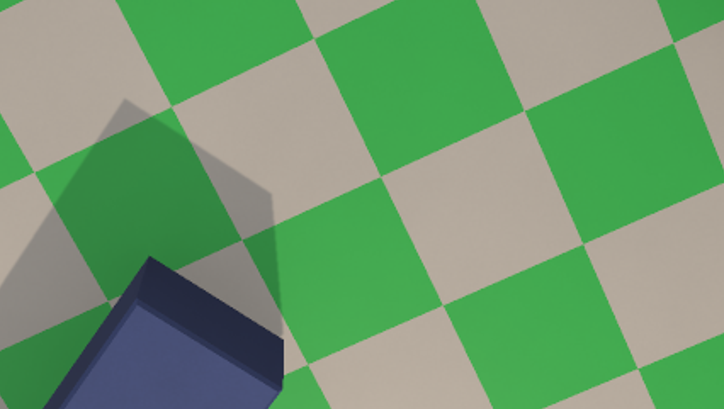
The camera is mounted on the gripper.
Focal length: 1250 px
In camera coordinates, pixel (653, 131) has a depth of 256 millimetres.
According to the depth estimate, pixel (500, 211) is 259 millimetres from the camera.
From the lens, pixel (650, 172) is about 258 millimetres away.
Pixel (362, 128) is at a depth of 252 millimetres.
